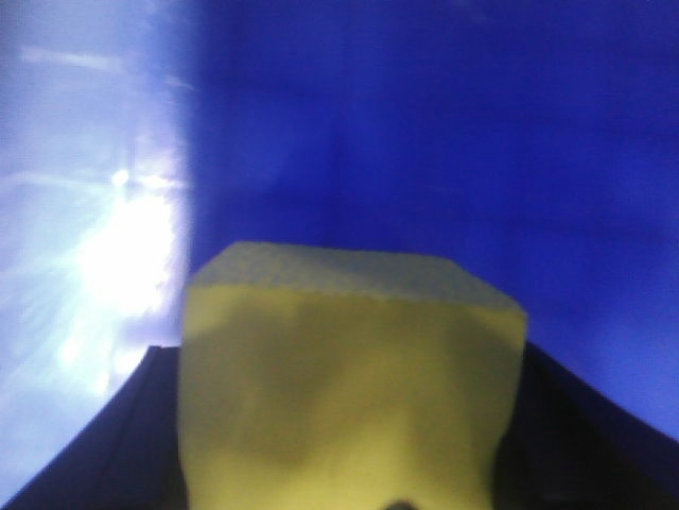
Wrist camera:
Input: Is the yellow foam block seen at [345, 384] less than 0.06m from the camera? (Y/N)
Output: N
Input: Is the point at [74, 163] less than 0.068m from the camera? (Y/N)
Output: N
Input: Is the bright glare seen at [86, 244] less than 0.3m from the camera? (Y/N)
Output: Y
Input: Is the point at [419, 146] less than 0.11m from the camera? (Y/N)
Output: N
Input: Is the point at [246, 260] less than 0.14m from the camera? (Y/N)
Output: Y
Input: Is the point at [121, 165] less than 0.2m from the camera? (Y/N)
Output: Y
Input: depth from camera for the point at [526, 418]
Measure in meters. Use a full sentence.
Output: The image puts the point at [526, 418] at a depth of 0.087m.
